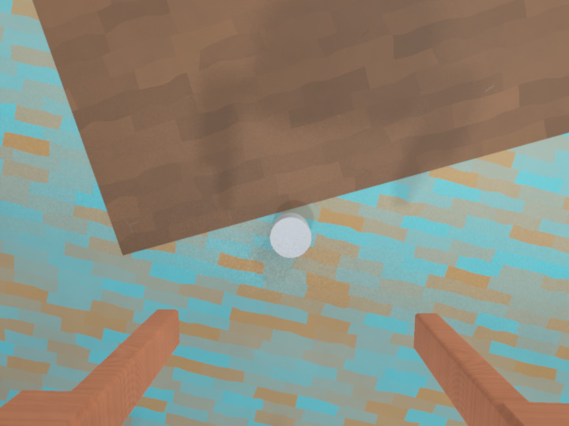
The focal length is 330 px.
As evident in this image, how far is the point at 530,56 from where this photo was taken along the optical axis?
24.7 cm

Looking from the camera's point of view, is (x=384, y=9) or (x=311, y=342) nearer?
(x=384, y=9)

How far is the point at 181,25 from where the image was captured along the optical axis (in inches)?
9.68

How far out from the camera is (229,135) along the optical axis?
256mm

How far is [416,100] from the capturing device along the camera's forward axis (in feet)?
0.83

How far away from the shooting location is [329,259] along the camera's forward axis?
27.0 centimetres

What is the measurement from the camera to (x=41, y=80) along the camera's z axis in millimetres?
253

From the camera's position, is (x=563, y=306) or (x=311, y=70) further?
(x=563, y=306)

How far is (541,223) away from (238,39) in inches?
10.94

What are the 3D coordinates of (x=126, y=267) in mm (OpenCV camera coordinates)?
(-130, 45, 272)

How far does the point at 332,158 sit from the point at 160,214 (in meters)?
0.14

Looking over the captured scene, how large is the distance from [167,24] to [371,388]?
33.6 cm

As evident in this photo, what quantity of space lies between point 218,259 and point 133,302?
0.08 metres

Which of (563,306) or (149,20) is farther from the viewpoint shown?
(563,306)

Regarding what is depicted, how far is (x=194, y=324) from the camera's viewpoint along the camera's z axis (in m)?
0.28

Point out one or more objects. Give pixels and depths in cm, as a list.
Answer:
- cylinder (290,235): 24.2 cm

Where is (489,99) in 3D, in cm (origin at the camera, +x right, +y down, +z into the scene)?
(15.6, -8.7, 25.1)

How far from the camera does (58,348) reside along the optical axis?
0.927 feet
